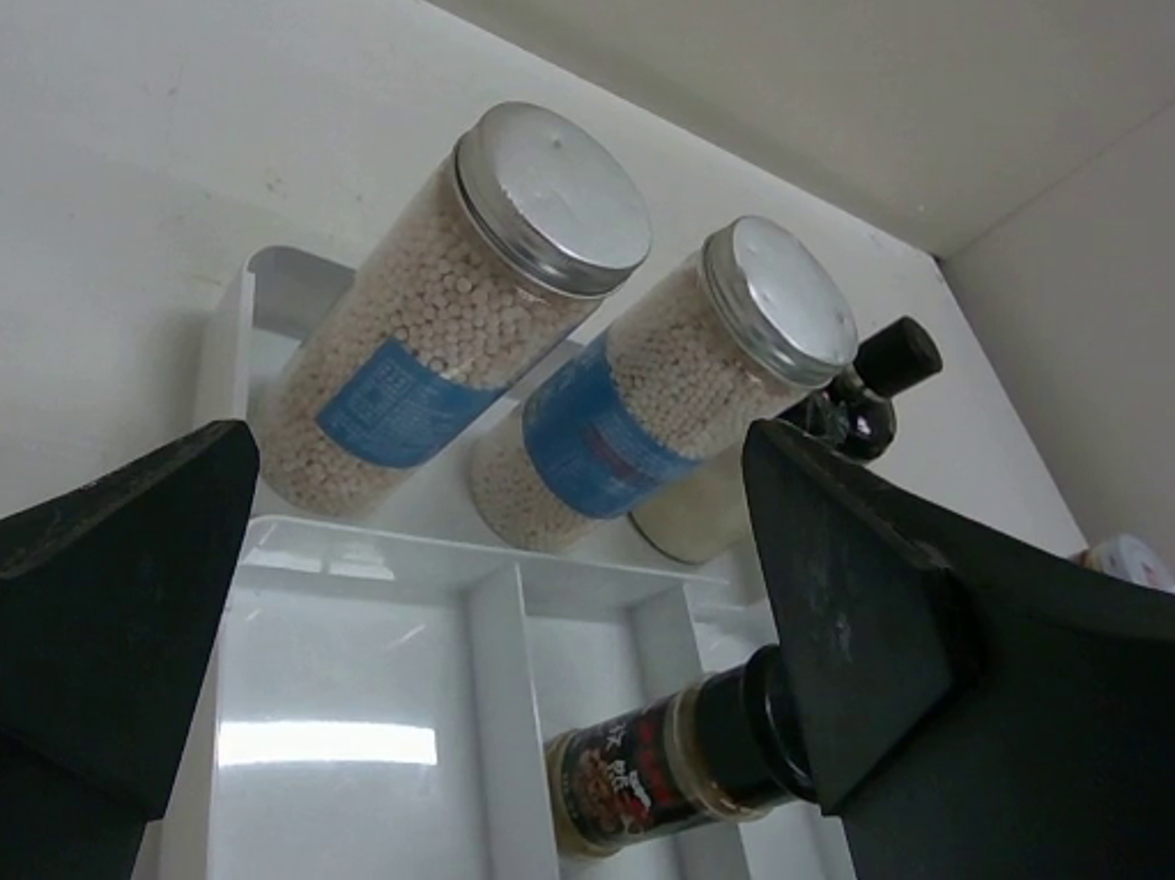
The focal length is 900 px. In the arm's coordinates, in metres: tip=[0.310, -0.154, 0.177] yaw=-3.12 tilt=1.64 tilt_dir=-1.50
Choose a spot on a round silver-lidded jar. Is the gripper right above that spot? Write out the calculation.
Round silver-lidded jar: at (527, 226)
Going straight down, the gripper lands at: (166, 739)
Offset right in the picture ≈ 0.015 m
Offset up in the picture ≈ 0.079 m
Picture right, in the arm's axes = (cos(yaw), sin(yaw)) = (cos(-3.12), sin(-3.12)) = (-1.000, -0.022)
Picture up, in the arm's axes = (-sin(yaw), cos(yaw)) = (0.022, -1.000)
Move = offset right * picture right + offset up * picture up = 0.015 * (-1.000, -0.022) + 0.079 * (0.022, -1.000) = (-0.013, -0.079) m
New position = tip + move = (0.310, -0.154) + (-0.013, -0.079) = (0.297, -0.233) m
Length of the move = sqrt((-0.013)^2 + (-0.079)^2) = 0.080 m
Lined up (within 0.02 m)? 0.080 >= 0.02, so no
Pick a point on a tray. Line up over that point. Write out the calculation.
Tray: at (398, 662)
Going straight down, the gripper lands at: (166, 739)
Offset right in the picture ≈ 0.066 m
Offset up in the picture ≈ 0.039 m
Picture right, in the arm's axes = (cos(yaw), sin(yaw)) = (cos(-3.12), sin(-3.12)) = (-1.000, -0.022)
Picture up, in the arm's axes = (-sin(yaw), cos(yaw)) = (0.022, -1.000)
Move = offset right * picture right + offset up * picture up = 0.066 * (-1.000, -0.022) + 0.039 * (0.022, -1.000) = (-0.065, -0.040) m
New position = tip + move = (0.310, -0.154) + (-0.065, -0.040) = (0.245, -0.194) m
Length of the move = sqrt((-0.065)^2 + (-0.040)^2) = 0.076 m
Lined up before moving (within 0.02 m)? 0.076 >= 0.02, so no
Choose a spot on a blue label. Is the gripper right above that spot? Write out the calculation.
Blue label: at (594, 456)
Going straight down, the gripper lands at: (166, 739)
Offset right in the picture ≈ 0.100 m
Offset up in the picture ≈ 0.098 m
Picture right, in the arm's axes = (cos(yaw), sin(yaw)) = (cos(-3.12), sin(-3.12)) = (-1.000, -0.022)
Picture up, in the arm's axes = (-sin(yaw), cos(yaw)) = (0.022, -1.000)
Move = offset right * picture right + offset up * picture up = 0.100 * (-1.000, -0.022) + 0.098 * (0.022, -1.000) = (-0.098, -0.100) m
New position = tip + move = (0.310, -0.154) + (-0.098, -0.100) = (0.212, -0.254) m
Length of the move = sqrt((-0.098)^2 + (-0.100)^2) = 0.140 m
Lined up (within 0.02 m)? 0.140 >= 0.02, so no
